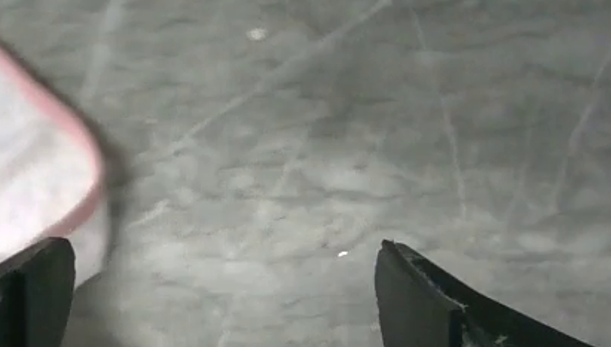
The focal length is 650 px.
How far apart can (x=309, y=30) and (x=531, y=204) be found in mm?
80

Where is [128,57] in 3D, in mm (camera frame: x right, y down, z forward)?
(-59, -38, 210)

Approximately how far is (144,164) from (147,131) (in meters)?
0.012

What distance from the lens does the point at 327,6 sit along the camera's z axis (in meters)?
0.187

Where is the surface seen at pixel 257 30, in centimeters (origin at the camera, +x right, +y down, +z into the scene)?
(-1.5, -4.3, 19.5)

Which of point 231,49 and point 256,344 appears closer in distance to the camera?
point 231,49

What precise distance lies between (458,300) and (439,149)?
0.289 ft

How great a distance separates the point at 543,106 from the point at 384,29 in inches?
1.87

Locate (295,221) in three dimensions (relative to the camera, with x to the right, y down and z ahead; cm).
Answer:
(-0.4, 1.5, 20.7)

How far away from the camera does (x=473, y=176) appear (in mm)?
188

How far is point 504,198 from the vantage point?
187mm

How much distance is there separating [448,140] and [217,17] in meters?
0.078

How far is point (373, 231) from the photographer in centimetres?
20.0

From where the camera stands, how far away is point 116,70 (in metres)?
0.212

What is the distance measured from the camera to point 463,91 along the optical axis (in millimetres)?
183

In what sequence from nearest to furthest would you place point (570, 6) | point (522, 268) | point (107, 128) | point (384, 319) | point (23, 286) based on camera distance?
1. point (23, 286)
2. point (384, 319)
3. point (570, 6)
4. point (522, 268)
5. point (107, 128)

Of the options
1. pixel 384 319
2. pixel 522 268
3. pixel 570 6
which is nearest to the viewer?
pixel 384 319

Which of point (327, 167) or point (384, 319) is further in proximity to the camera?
point (327, 167)

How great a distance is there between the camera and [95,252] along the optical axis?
233mm

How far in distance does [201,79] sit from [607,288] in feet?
0.436

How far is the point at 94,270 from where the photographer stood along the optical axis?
9.27 inches

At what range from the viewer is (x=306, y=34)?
191 mm

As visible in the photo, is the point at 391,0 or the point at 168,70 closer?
the point at 391,0
